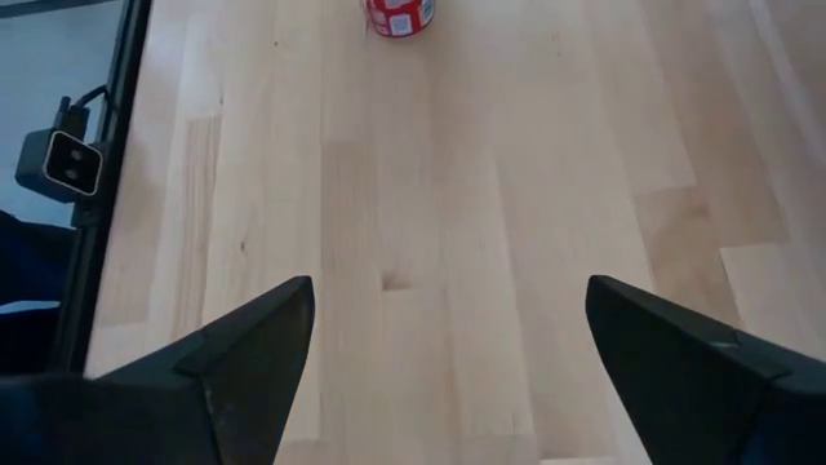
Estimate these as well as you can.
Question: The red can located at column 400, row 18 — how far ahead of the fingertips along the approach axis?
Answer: 305 millimetres

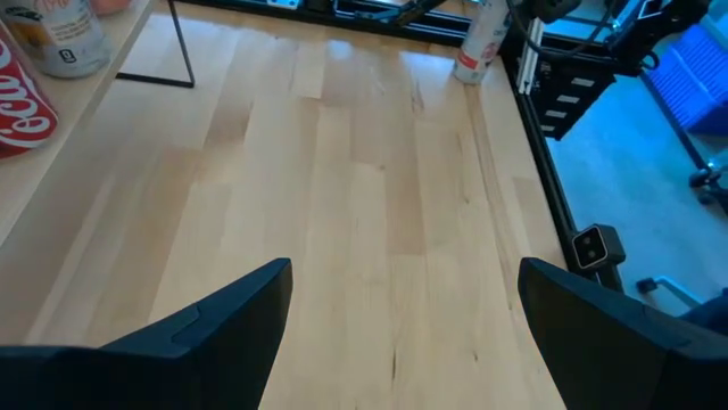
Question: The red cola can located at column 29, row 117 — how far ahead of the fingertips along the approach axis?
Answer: 149 millimetres

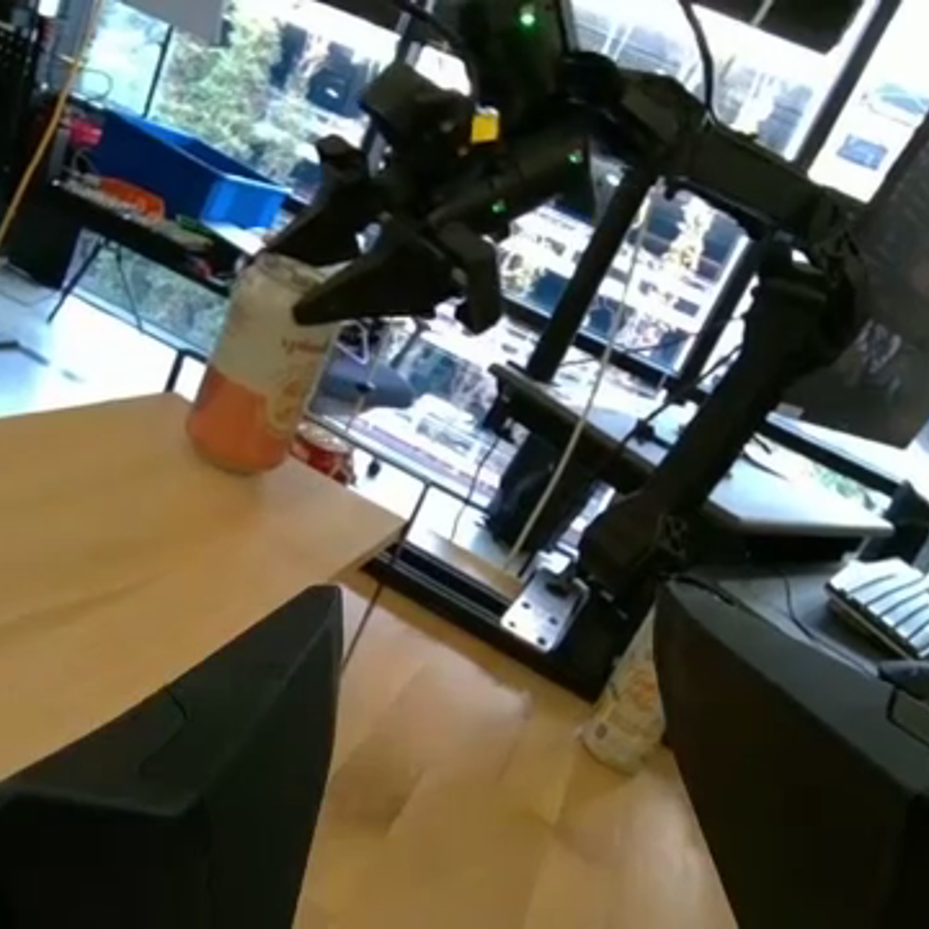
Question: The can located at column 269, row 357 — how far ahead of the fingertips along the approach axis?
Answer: 367 millimetres

